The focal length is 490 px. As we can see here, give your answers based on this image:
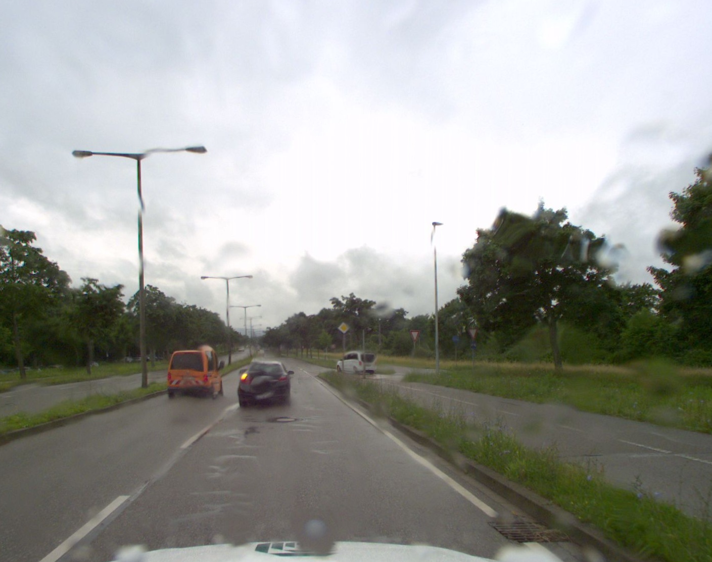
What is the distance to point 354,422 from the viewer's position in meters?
11.2

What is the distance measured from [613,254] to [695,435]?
27.8 meters

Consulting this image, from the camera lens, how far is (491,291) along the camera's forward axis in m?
33.4

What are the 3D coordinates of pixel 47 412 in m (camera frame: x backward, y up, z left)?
(-10.39, -3.01, 7.31)

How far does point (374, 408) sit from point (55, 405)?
28.6 feet

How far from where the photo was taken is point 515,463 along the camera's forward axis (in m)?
5.72

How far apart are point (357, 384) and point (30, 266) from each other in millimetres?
26504

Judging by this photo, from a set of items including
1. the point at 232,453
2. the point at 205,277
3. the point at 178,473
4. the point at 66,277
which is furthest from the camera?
the point at 205,277

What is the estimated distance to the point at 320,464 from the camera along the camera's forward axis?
650cm

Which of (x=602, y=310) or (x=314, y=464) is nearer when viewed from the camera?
(x=314, y=464)

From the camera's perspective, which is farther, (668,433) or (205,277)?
(205,277)

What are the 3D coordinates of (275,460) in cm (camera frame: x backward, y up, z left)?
(-682, -259, 120)

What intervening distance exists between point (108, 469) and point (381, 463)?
150 inches

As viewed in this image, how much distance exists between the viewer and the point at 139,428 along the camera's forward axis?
32.3ft

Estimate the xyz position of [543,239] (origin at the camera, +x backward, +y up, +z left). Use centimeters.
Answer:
(-3171, 221, -1085)

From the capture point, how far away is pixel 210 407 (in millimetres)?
13624

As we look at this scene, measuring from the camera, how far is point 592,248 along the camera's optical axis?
3202cm

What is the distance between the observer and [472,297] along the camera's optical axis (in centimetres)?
3652

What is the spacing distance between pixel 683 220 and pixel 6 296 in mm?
39552

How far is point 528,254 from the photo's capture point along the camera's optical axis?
31.3 meters

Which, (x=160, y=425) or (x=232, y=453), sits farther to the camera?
(x=160, y=425)

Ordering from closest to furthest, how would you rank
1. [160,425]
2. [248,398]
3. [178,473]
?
[178,473] < [160,425] < [248,398]

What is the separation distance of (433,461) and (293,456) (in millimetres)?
2105
